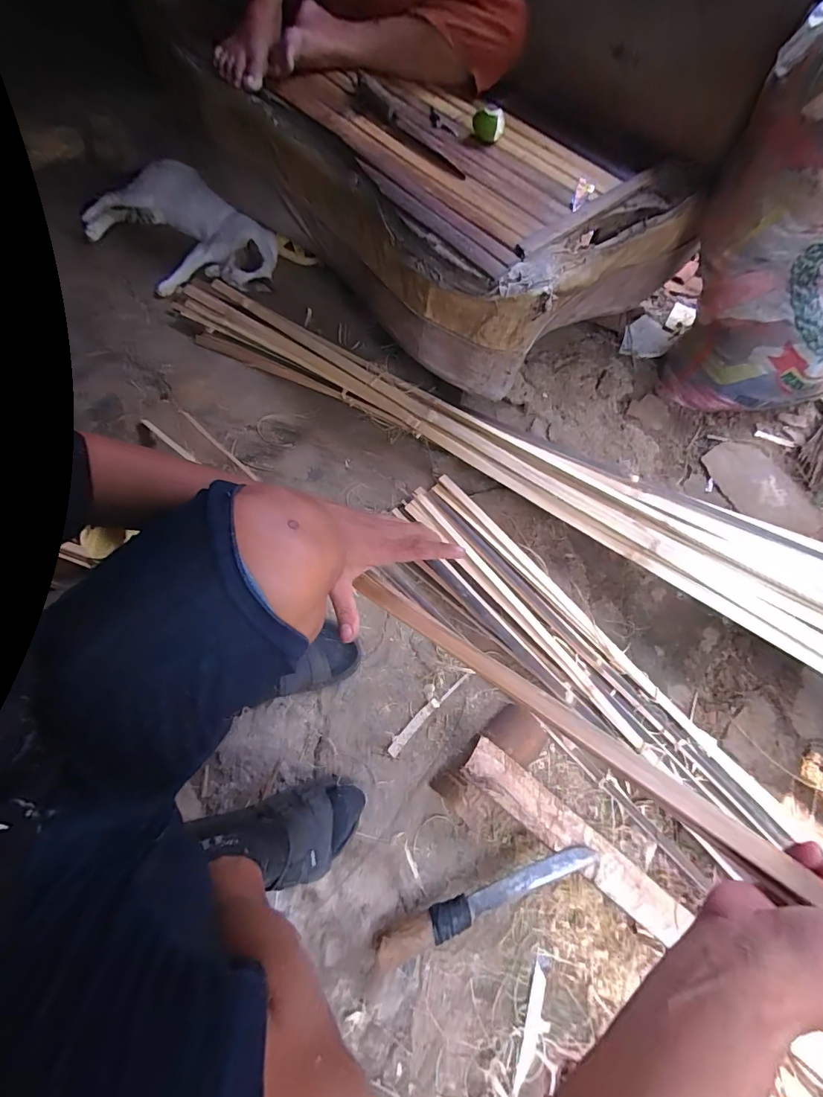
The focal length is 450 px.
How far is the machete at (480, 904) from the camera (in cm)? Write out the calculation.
Edges: (375, 955), (592, 850)
Physical size ≈ 31.7 cm
Apparent size = √((592 − 375)² + (955 − 850)²) = 241 px
Depth = focal length × physical size ÷ apparent size = 450 × 31.7 ÷ 241 = 59.2 cm
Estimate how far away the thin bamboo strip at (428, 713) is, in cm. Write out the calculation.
Edges: (466, 671), (388, 756)
Physical size ≈ 18.5 cm
Apparent size = √((466 − 388)² + (756 − 671)²) = 115 px
Depth = focal length × physical size ÷ apparent size = 450 × 18.5 ÷ 115 = 72.4 cm
